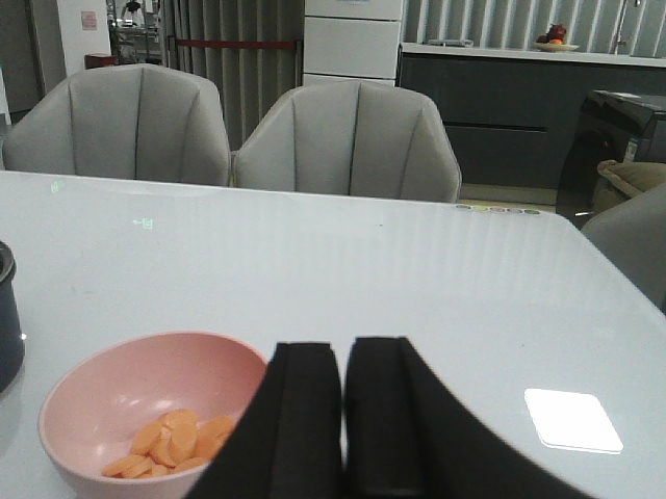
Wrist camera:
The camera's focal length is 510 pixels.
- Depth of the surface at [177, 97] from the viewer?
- 1.141 m
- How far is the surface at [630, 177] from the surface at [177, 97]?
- 1.262 m
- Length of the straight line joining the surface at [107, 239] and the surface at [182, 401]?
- 0.359 m
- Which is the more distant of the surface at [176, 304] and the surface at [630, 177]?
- the surface at [630, 177]
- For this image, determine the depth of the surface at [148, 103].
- 1.163 m
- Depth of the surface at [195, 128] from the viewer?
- 1.109 m
